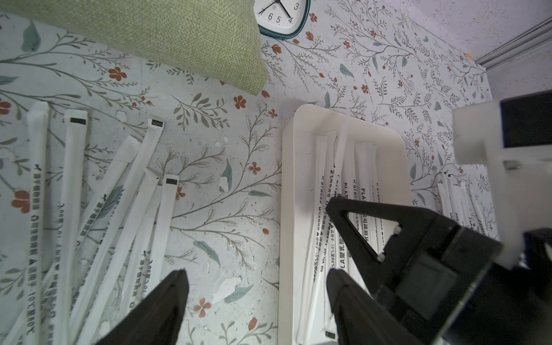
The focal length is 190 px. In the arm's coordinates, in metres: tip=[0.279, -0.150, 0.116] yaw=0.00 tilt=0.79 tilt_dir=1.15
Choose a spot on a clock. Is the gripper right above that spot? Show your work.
Clock: at (280, 16)
Going straight down, the gripper lands at: (222, 250)
Gap right in the picture ~ 0.057 m
Gap up in the picture ~ 0.264 m
Picture right, in the arm's axes = (cos(yaw), sin(yaw)) = (cos(0.00), sin(0.00)) = (1.000, 0.000)
Picture up, in the arm's axes = (-sin(yaw), cos(yaw)) = (0.000, 1.000)
Move = gap right * picture right + gap up * picture up = 0.057 * (1.000, 0.000) + 0.264 * (0.000, 1.000) = (0.057, 0.264) m
New position = tip + move = (0.279, -0.150) + (0.057, 0.264) = (0.336, 0.114) m
Length of the move = sqrt(0.057**2 + 0.264**2) = 0.270 m
Lined up (within 0.02 m)? 0.270 >= 0.02, so no
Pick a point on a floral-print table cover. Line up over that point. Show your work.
Floral-print table cover: at (363, 63)
Going straight down, the gripper lands at: (222, 250)
Gap right in the picture ~ 0.242 m
Gap up in the picture ~ 0.283 m
Picture right, in the arm's axes = (cos(yaw), sin(yaw)) = (cos(0.00), sin(0.00)) = (1.000, 0.000)
Picture up, in the arm's axes = (-sin(yaw), cos(yaw)) = (0.000, 1.000)
Move = gap right * picture right + gap up * picture up = 0.242 * (1.000, 0.000) + 0.283 * (0.000, 1.000) = (0.242, 0.283) m
New position = tip + move = (0.279, -0.150) + (0.242, 0.283) = (0.521, 0.133) m
Length of the move = sqrt(0.242**2 + 0.283**2) = 0.372 m
Lined up to begin with (within 0.02 m)? 0.372 >= 0.02, so no
